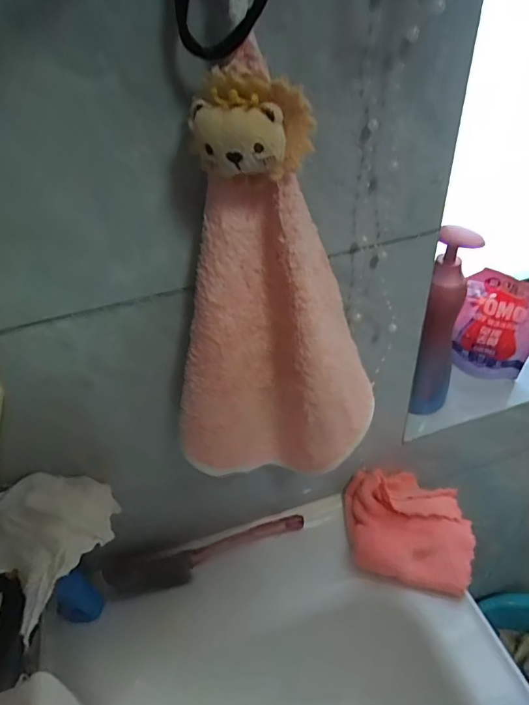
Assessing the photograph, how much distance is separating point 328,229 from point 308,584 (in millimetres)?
405

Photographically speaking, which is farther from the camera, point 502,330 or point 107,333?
point 502,330

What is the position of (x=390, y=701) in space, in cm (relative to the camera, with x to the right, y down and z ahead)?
(13.3, 36.9, 49.7)

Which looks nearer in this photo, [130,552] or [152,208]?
[152,208]

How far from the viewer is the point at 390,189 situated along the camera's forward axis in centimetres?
34.6

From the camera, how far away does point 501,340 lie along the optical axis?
23.87 inches

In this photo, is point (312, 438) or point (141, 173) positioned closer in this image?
point (141, 173)

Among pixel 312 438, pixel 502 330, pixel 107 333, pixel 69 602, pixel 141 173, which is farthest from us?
pixel 502 330

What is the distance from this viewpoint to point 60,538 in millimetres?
371

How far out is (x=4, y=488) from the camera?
1.339 feet

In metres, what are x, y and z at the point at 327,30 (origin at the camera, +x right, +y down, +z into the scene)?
(0.035, -0.181, 0.265)

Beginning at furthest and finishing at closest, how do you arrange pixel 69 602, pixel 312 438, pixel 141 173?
pixel 69 602
pixel 312 438
pixel 141 173

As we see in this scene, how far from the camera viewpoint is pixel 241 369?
37.8cm

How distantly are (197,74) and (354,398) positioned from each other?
0.887 ft

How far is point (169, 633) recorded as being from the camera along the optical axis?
1.730ft

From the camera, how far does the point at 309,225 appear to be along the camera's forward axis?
32.5 cm

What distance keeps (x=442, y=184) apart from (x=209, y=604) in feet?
1.63

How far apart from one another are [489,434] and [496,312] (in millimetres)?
188

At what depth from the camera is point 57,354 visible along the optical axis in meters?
0.35

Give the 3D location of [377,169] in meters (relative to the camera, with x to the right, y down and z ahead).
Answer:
(0.080, -0.129, 0.332)

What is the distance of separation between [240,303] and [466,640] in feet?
1.42

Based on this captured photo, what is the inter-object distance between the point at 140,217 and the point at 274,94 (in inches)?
4.63

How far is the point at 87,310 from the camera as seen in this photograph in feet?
1.11
